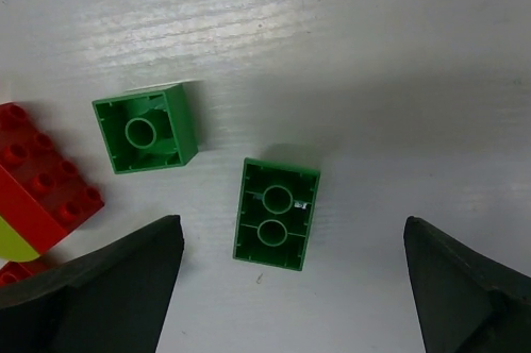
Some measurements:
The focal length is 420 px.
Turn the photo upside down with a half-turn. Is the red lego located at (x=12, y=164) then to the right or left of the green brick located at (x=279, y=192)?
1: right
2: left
1: right
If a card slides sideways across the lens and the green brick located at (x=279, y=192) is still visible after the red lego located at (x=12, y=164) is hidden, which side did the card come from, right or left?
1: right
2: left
2: left
